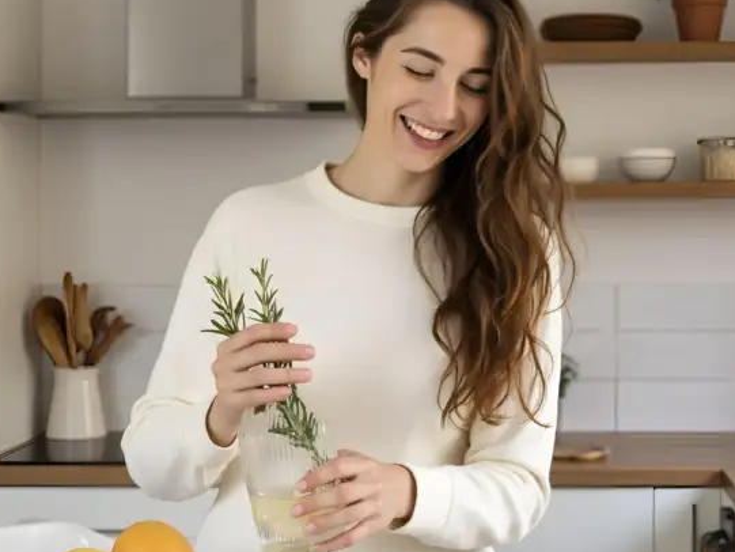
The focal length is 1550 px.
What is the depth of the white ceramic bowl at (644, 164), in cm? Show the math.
Edges: (619, 163), (675, 163)
True size across the view ~ 13.1 cm
Size in pixels = 675 - 619 = 56 px
Distance = focal length * true size / size in pixels = 1550 * 13.1 / 56 = 362.6 cm
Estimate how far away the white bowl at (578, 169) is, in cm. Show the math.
Edges: (561, 168), (599, 168)
True size across the view ~ 9.1 cm
Size in pixels = 599 - 561 = 38 px
Distance = focal length * true size / size in pixels = 1550 * 9.1 / 38 = 371.2 cm
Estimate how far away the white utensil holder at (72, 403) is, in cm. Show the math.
Edges: (77, 367), (77, 440)
True size across the view ~ 17.6 cm
Size in pixels = 440 - 367 = 73 px
Distance = focal length * true size / size in pixels = 1550 * 17.6 / 73 = 373.7 cm
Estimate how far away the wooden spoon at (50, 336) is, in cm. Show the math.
Edges: (47, 296), (55, 366)
True size across the view ~ 17.2 cm
Size in pixels = sqrt((55 - 47)**2 + (366 - 296)**2) = 70 px
Distance = focal length * true size / size in pixels = 1550 * 17.2 / 70 = 380.9 cm
